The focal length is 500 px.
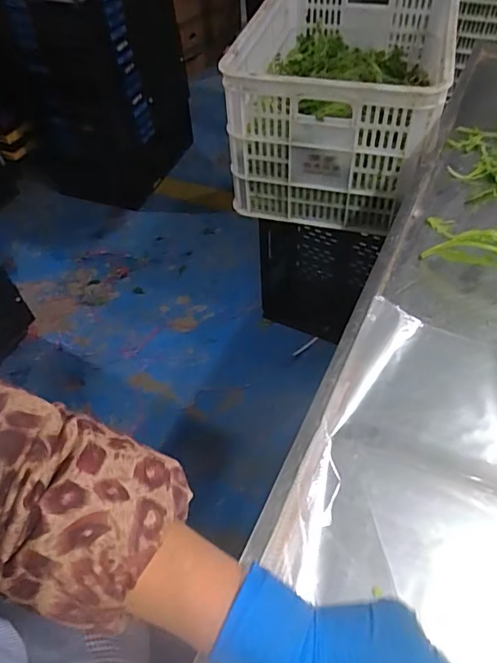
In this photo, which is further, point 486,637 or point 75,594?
point 486,637

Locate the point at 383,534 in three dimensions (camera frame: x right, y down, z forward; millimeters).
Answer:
(128, 192, 462)

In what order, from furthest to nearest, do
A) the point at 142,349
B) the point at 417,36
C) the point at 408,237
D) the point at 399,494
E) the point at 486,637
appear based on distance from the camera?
the point at 142,349, the point at 417,36, the point at 408,237, the point at 399,494, the point at 486,637

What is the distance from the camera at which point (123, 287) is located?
1.848 metres

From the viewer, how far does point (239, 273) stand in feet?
5.993

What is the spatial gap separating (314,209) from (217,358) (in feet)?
2.322

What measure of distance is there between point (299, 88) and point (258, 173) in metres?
0.204

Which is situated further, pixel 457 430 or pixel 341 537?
pixel 457 430

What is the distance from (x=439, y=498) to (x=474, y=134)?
669 mm

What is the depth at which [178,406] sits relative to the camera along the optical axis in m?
1.549

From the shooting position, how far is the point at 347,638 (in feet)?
0.875

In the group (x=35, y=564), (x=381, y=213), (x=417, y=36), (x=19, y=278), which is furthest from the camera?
(x=19, y=278)

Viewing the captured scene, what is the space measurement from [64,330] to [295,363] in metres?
0.820

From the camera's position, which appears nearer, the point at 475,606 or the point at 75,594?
the point at 75,594

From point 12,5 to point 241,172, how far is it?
1.056 metres

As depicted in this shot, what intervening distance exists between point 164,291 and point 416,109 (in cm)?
115.2

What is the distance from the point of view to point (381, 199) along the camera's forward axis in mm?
1024

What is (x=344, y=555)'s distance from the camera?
447 millimetres

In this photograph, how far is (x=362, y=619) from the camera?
0.900 feet

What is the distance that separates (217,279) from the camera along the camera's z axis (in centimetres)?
182.3

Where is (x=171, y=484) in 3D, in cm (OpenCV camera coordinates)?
(-4.8, 9.5, 30.2)

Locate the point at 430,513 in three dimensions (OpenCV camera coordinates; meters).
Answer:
(0.173, 0.173, 0.465)

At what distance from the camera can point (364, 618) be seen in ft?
0.902
